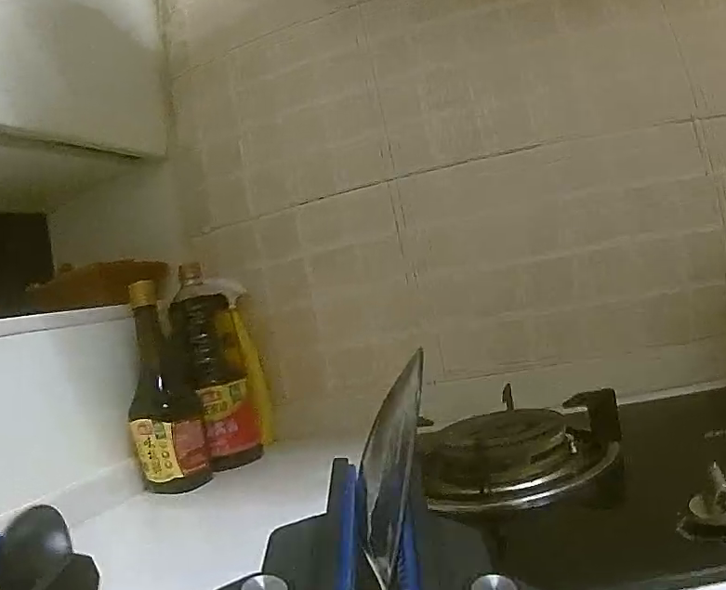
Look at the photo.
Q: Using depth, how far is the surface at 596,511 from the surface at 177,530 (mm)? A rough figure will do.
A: 407
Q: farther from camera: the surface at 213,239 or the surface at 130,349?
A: surface at 213,239
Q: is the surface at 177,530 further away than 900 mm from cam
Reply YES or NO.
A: NO.
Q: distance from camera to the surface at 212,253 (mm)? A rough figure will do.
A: 936
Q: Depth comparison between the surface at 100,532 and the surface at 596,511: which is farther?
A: surface at 100,532
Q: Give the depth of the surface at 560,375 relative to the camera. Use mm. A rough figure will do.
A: 756
